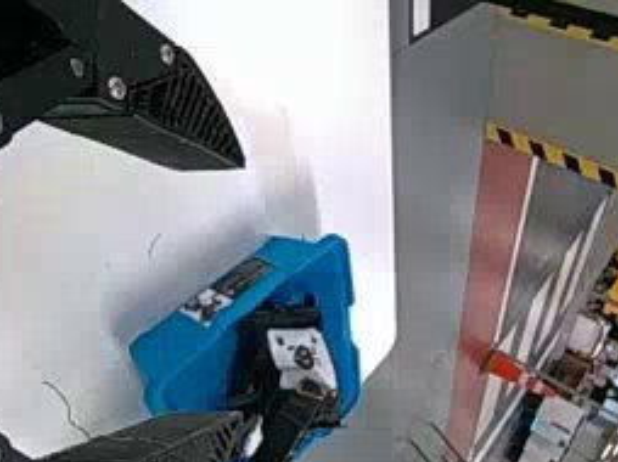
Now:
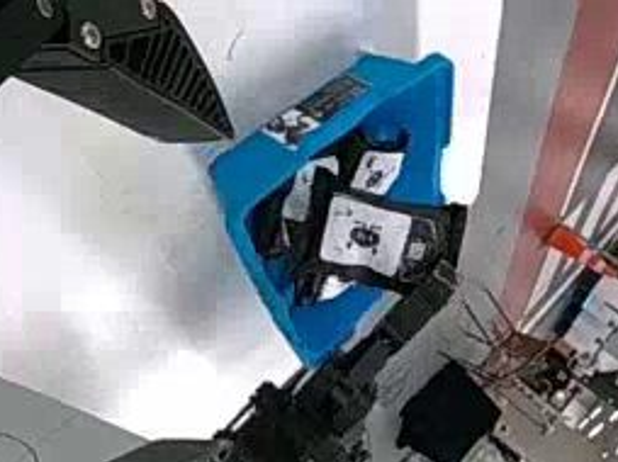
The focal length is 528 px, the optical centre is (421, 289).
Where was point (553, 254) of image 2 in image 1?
[493, 380]
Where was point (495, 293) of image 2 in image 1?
[440, 426]
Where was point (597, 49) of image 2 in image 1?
[503, 193]
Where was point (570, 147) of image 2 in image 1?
[493, 277]
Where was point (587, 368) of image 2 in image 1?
out of view
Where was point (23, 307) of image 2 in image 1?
out of view
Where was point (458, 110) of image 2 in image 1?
[365, 270]
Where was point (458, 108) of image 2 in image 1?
[364, 268]
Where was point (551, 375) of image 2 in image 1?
out of view
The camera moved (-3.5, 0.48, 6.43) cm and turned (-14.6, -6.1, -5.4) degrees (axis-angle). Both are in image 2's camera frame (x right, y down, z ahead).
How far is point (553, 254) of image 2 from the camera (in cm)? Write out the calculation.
In image 1: (493, 380)
Lens distortion: small
Corrected for the turn = (493, 380) rotated by (14.6, 6.1, 5.4) degrees = (548, 254)
Disparity in x = 548 - 553 = -5 px, too small to triangulate
Estimated depth ≈ 578.2 cm
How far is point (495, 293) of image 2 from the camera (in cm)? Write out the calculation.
In image 1: (440, 426)
Lens distortion: small
Corrected for the turn = (440, 426) rotated by (14.6, 6.1, 5.4) degrees = (489, 293)
Disparity in x = 489 - 495 = -6 px, too small to triangulate
Estimated depth ≈ 497.9 cm
